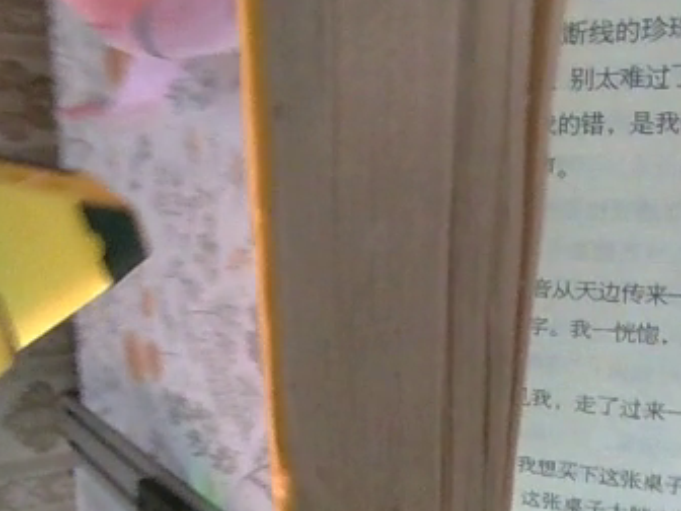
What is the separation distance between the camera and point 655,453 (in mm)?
201

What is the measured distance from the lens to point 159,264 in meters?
0.506

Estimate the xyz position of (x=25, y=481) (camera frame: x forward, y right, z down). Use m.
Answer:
(0.726, -0.292, 0.210)

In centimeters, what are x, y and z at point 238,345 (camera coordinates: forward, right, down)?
(41.8, -5.4, 4.8)

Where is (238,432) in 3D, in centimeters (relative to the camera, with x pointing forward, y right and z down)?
(42.7, -5.6, 9.7)

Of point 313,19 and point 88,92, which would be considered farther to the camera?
point 88,92

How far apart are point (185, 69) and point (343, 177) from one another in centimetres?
42.2

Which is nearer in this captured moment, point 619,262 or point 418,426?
point 418,426

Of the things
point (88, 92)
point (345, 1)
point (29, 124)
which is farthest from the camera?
point (29, 124)

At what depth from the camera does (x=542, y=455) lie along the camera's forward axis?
23.2cm

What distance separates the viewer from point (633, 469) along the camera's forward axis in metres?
0.208

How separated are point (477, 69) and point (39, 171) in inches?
8.22

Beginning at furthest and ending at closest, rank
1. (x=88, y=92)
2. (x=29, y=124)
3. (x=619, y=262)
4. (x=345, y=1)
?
1. (x=29, y=124)
2. (x=88, y=92)
3. (x=619, y=262)
4. (x=345, y=1)

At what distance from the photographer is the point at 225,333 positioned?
1.408 feet

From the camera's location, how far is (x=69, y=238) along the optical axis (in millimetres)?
214

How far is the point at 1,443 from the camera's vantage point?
71.2cm

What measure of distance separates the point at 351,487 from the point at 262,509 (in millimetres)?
384

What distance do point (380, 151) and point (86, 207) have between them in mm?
182

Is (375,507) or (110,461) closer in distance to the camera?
(375,507)

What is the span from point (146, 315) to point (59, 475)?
0.994 feet

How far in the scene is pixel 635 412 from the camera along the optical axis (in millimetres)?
206

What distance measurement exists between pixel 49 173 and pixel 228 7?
0.091 m

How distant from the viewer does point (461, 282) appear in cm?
5.0
